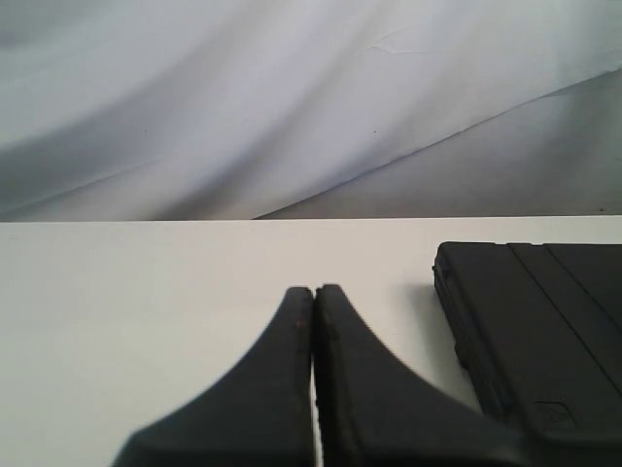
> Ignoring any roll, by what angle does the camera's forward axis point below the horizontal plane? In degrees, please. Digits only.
26
